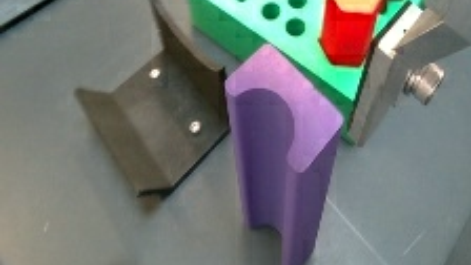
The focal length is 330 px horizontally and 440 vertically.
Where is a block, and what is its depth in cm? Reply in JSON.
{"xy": [284, 133], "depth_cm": 19.5}
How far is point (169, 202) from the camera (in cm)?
31.2
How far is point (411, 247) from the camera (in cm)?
28.9
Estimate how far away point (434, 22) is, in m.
0.097
